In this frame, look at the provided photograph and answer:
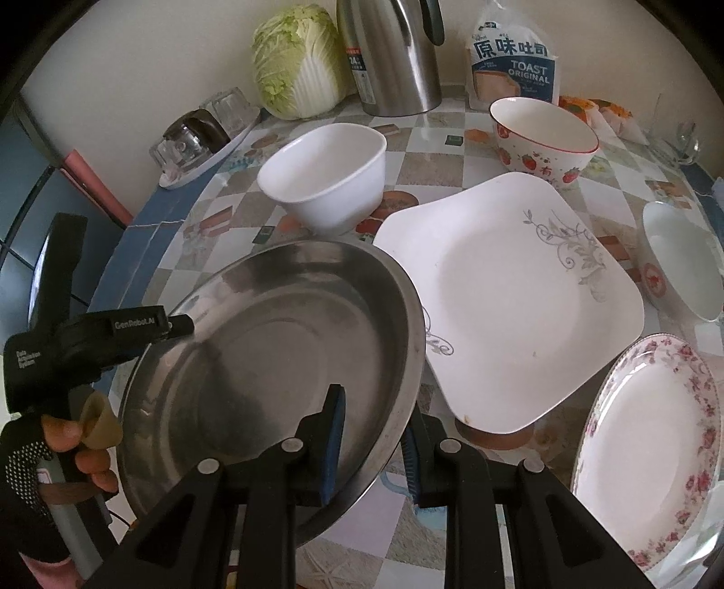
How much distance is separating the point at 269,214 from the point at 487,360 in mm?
262

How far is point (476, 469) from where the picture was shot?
6.5cm

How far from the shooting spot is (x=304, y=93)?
0.303 meters

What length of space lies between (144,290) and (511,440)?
0.451 meters

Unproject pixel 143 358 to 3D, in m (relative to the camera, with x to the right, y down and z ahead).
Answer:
(-0.189, 0.033, 0.177)

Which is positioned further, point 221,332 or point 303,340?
point 221,332

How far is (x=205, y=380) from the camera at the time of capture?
0.194m

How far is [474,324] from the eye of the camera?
0.177 meters

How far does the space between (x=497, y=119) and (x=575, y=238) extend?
0.134 metres

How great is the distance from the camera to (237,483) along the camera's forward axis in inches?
2.49

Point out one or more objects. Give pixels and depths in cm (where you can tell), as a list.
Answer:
- steel kettle (389,50)
- basin (272,354): 19.0 cm
- strawberry bowl (543,132): 20.7 cm
- square white plate (507,290): 18.0 cm
- floral round plate (647,449)
- cabbage (294,59)

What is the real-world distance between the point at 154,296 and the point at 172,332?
0.555 feet

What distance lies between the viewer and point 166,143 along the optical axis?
13.91 inches

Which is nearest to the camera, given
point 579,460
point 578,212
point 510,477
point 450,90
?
point 510,477

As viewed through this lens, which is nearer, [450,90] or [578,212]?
[578,212]

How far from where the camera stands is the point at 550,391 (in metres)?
0.133

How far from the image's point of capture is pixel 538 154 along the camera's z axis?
0.170m

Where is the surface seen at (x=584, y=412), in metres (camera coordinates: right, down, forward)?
(0.147, 0.063, 0.137)
